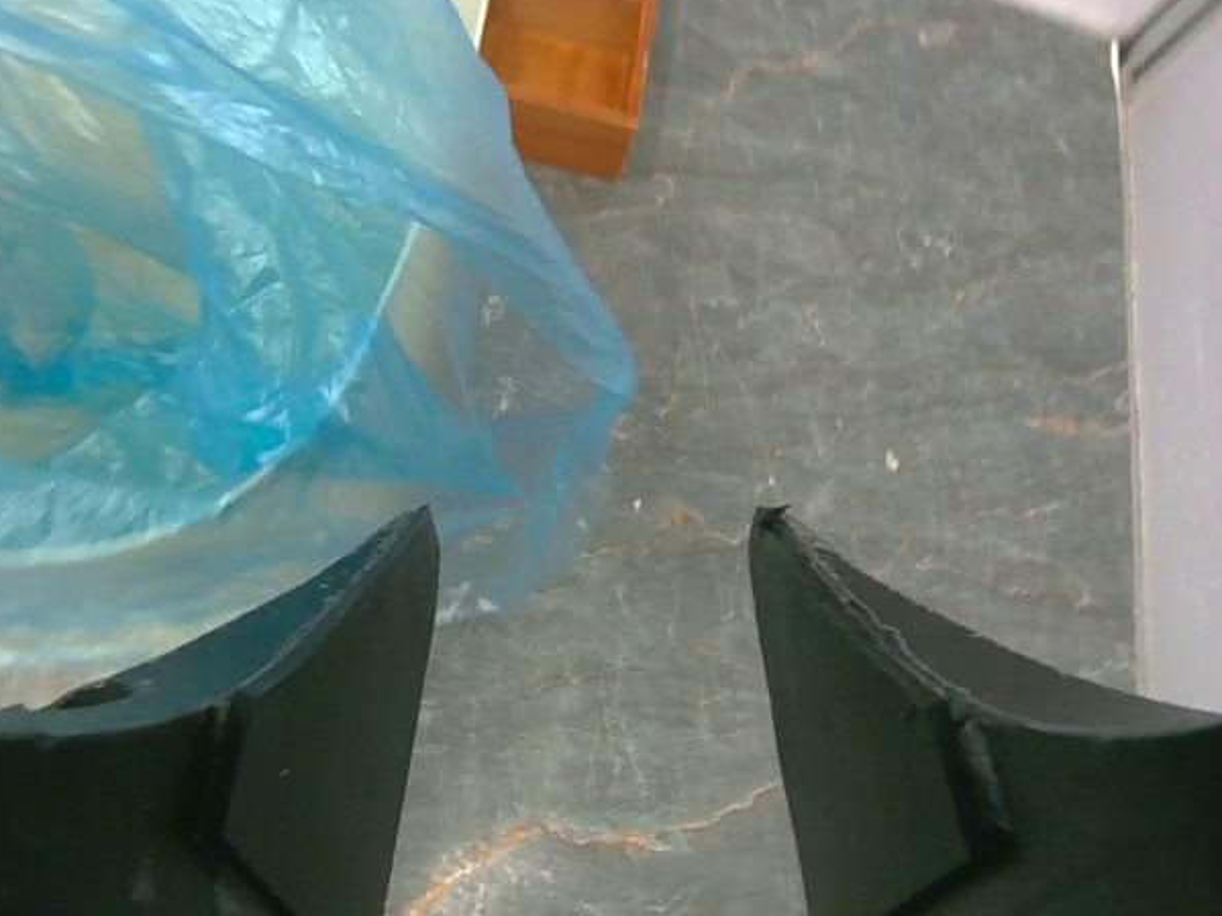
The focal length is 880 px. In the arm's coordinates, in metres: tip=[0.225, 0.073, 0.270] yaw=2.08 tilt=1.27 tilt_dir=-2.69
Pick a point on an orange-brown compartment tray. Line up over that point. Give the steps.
Orange-brown compartment tray: pixel (566, 39)
Spot straight below the gripper: (481, 683)
Gap right in the image ≈ 0.028 m
Gap up in the image ≈ 0.360 m
Image right, in the arm's axes = (cos(yaw), sin(yaw)) = (cos(2.08), sin(2.08)) = (-0.487, 0.873)
Image up, in the arm's axes = (-sin(yaw), cos(yaw)) = (-0.873, -0.487)
Move = gap right × image right + gap up × image up = 0.028 × (-0.487, 0.873) + 0.360 × (-0.873, -0.487) = (-0.328, -0.151) m
Goal = tip + move = (0.225, 0.073) + (-0.328, -0.151) = (-0.103, -0.078) m
Length of the move = √((-0.328)² + (-0.151)²) = 0.361 m
Lined up to begin with (within 0.02 m)? 0.361 ≥ 0.02, so no
